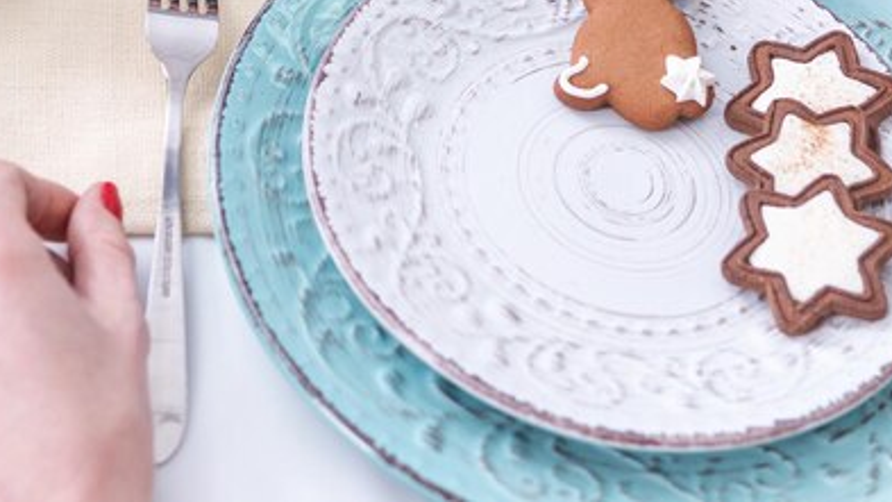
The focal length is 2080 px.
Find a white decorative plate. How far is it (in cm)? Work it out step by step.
Location: (586, 207)
Opposite edges: (327, 53), (886, 380)
Size in pixels = sqrt((886 - 327)**2 + (380 - 53)**2) = 648 px
Real size ~ 21.2 cm
Distance = focal length * real size / size in pixels = 2080 * 21.2 / 648 = 68.0 cm
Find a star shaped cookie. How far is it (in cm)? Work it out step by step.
Location: (813, 257)
Opposite edges: (743, 241), (881, 273)
Size in pixels = sqrt((881 - 743)**2 + (273 - 241)**2) = 142 px
Real size ~ 4.6 cm
Distance = focal length * real size / size in pixels = 2080 * 4.6 / 142 = 67.4 cm
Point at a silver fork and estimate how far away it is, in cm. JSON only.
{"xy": [164, 298], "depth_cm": 67.5}
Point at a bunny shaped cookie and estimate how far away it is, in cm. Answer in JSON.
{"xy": [641, 32], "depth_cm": 73.1}
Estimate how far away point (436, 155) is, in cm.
69.6
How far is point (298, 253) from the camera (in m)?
0.670
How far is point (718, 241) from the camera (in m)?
0.691
